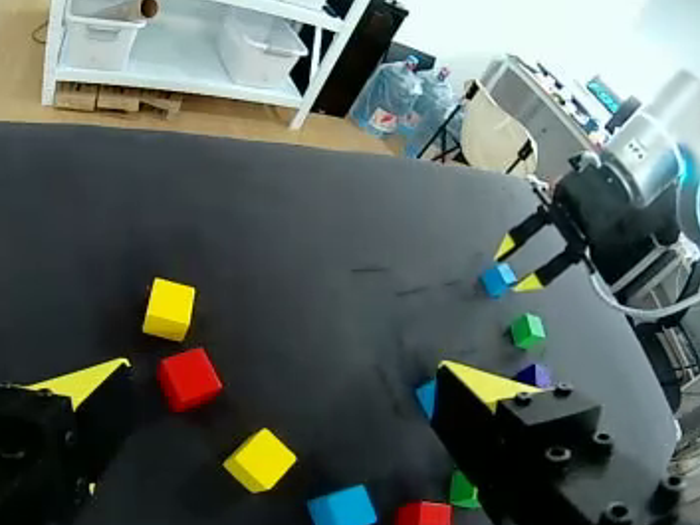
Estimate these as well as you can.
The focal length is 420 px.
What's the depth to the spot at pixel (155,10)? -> 110.2cm.
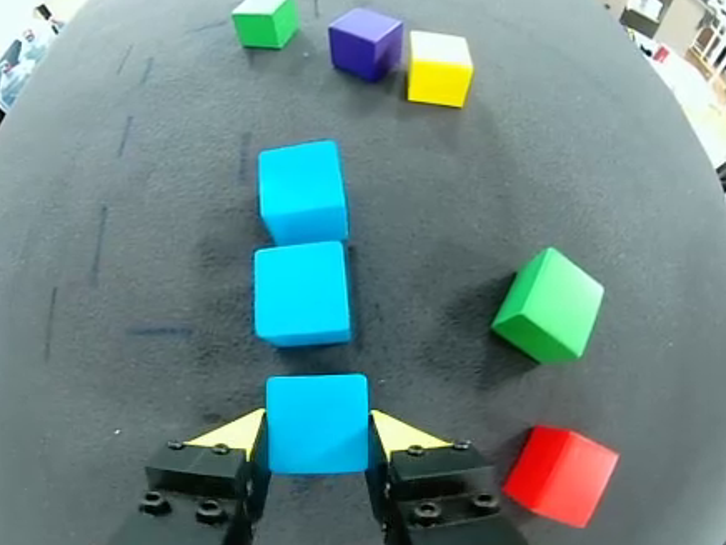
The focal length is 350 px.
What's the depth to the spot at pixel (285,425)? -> 9.6cm.
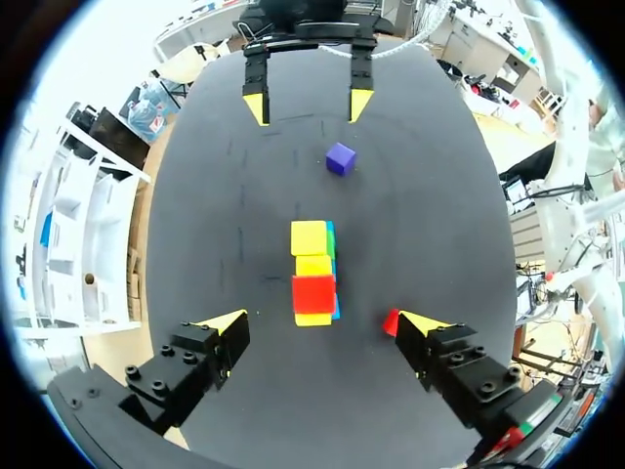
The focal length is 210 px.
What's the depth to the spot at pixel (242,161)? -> 30.2cm.
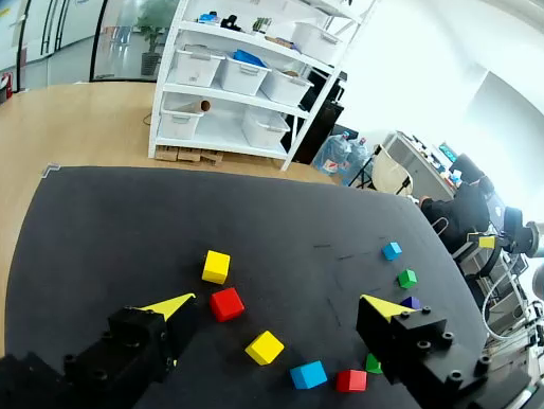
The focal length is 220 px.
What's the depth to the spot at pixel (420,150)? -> 237.3cm.
